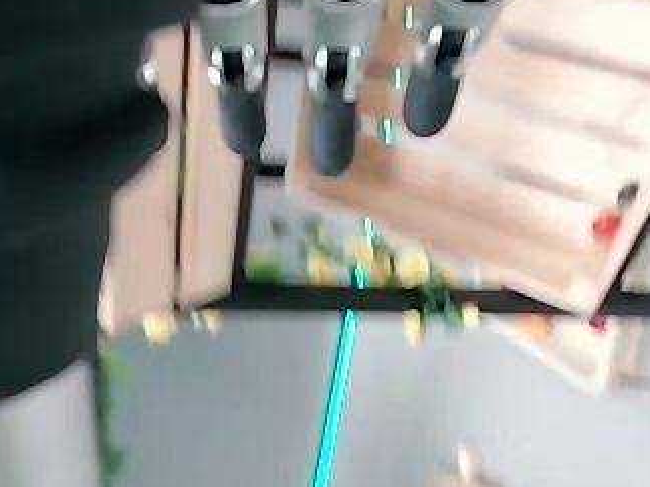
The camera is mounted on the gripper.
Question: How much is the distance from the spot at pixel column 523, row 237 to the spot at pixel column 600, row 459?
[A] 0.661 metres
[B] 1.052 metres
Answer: A

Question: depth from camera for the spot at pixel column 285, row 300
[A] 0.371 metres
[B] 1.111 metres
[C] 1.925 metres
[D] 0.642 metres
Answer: D

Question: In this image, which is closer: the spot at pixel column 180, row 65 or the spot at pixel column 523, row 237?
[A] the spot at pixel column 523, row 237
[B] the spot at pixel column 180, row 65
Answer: B

